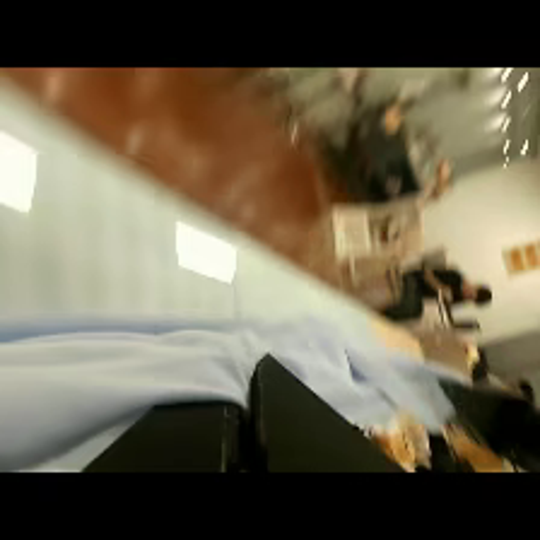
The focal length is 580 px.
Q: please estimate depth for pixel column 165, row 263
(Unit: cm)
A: About 81.8 centimeters
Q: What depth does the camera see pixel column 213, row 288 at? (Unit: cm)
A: About 93.0 centimeters
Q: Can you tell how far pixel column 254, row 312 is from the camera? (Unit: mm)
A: About 1052 millimeters
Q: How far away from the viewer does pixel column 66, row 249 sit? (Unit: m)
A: About 0.639 meters
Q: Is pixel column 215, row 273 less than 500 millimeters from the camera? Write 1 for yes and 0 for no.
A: 0
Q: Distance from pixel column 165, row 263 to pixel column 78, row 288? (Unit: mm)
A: About 189 millimeters
